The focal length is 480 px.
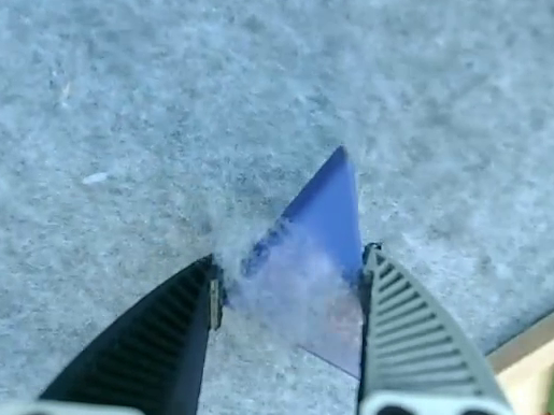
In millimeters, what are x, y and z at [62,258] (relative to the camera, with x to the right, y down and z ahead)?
(-67, 16, 151)

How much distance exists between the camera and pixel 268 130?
0.427 feet

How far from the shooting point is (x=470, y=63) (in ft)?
0.400

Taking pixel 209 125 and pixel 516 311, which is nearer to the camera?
pixel 209 125

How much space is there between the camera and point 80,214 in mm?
143

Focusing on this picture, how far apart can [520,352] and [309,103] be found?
0.353 feet

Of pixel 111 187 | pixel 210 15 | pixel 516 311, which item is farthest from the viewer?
pixel 516 311

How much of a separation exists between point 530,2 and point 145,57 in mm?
93

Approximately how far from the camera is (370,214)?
142mm

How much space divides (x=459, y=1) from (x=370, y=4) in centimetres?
2.1

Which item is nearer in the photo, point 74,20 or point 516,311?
point 74,20

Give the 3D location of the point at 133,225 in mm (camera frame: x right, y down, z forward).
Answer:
(-43, 5, 145)

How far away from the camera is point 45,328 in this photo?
0.166 meters

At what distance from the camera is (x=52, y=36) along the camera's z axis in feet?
0.388

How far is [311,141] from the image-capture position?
0.432ft

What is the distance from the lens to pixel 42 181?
13.7 cm

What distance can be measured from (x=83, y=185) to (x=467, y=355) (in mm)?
108
